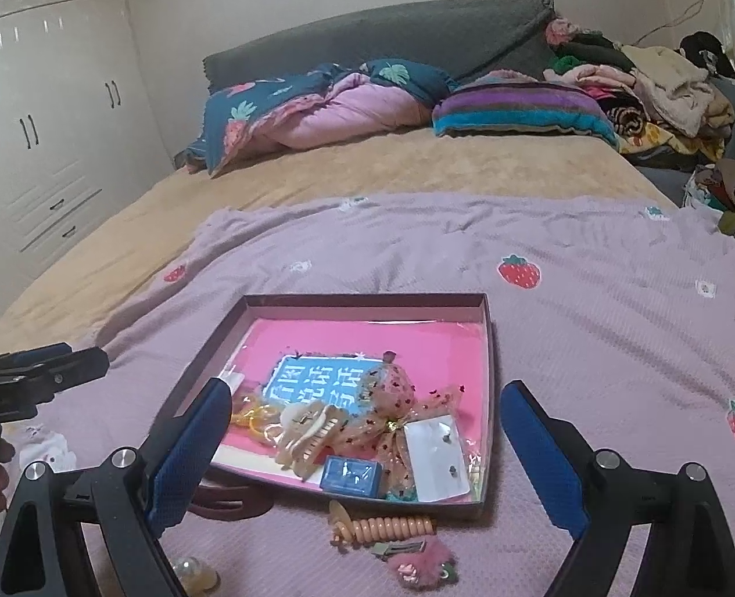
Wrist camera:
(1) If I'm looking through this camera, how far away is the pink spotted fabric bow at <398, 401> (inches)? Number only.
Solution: 11.2
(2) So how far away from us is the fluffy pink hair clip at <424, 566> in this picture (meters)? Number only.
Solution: 0.175
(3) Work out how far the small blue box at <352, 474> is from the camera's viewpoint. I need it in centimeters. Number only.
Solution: 24.1
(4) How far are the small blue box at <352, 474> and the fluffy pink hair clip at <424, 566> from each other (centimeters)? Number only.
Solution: 8.9
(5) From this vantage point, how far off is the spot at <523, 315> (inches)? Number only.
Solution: 14.5
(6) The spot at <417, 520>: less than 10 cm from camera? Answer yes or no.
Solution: No.
